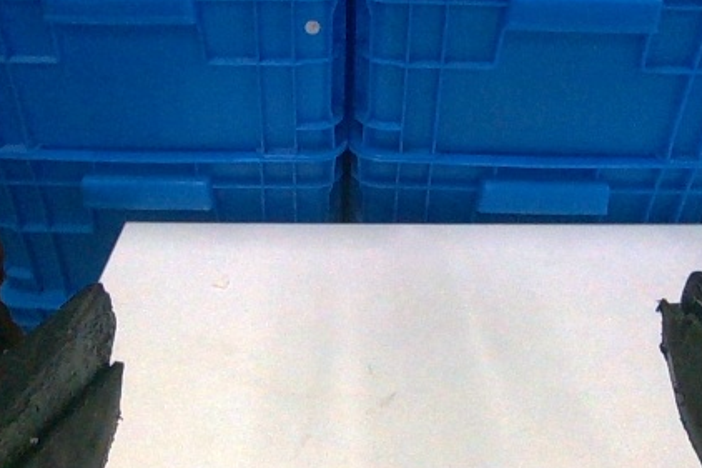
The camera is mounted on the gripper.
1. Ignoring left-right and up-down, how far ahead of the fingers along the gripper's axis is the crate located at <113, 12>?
368 mm
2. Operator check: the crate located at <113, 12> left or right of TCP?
left
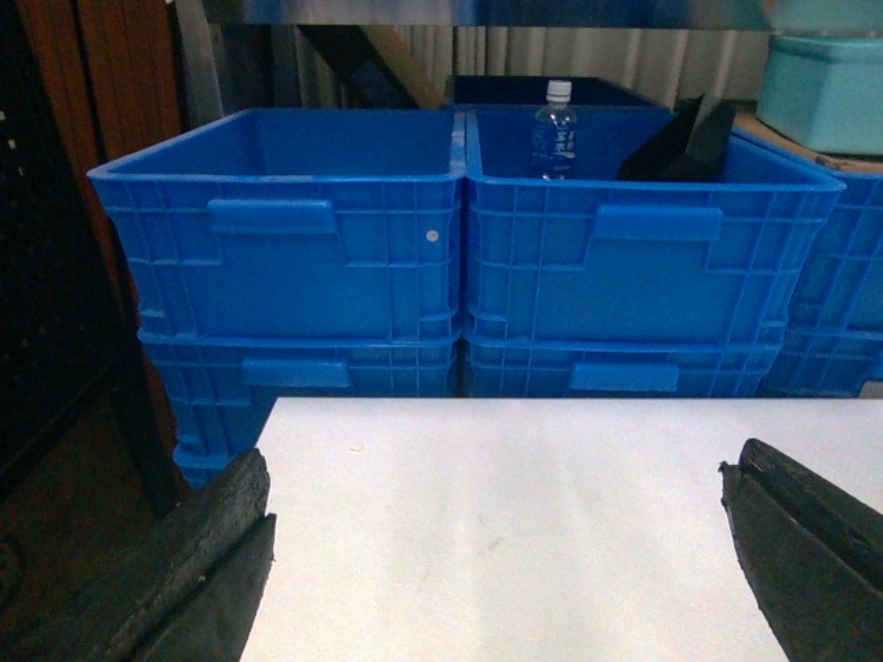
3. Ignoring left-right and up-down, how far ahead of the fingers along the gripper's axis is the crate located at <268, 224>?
369 mm
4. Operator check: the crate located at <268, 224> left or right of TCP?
left
